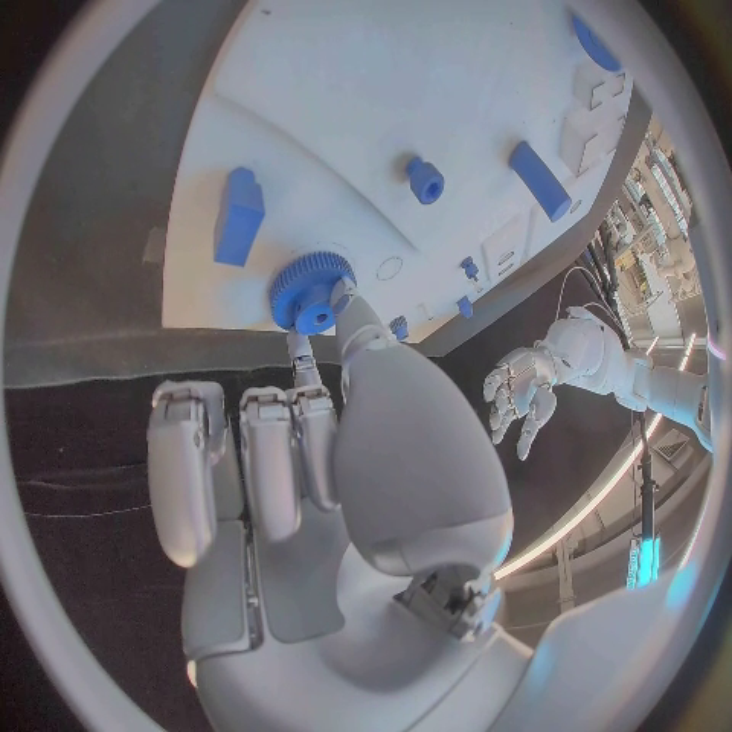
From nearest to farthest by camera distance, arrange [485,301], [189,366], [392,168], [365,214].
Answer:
1. [392,168]
2. [365,214]
3. [189,366]
4. [485,301]

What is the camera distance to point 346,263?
0.13 m

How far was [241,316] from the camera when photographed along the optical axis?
132mm

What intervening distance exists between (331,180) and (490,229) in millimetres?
162

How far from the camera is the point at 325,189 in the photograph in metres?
0.08

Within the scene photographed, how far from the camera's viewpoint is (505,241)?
0.566 ft

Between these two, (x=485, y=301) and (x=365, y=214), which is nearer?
(x=365, y=214)

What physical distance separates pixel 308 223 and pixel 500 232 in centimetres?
18.7

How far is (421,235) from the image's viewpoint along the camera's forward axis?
11.9cm

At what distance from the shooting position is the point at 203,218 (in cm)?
6.5

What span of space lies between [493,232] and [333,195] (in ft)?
0.55

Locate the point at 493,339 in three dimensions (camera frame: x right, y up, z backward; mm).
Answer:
(514, 79, -687)

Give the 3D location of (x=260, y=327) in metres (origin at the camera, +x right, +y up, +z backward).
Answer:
(-0.079, 0.024, -0.153)

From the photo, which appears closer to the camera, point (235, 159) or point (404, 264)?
point (235, 159)

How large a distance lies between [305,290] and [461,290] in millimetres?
235

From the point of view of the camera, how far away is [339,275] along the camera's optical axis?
121 millimetres

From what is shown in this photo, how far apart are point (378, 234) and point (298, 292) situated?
5.9 centimetres

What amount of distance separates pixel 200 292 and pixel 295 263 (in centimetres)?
5.8

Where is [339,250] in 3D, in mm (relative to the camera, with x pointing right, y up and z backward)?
(-12, 57, -121)

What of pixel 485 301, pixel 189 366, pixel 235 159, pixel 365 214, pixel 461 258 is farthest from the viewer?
pixel 485 301

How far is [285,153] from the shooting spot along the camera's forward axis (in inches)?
2.38

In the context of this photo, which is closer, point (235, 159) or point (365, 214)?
point (235, 159)

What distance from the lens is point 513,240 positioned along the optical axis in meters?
0.18
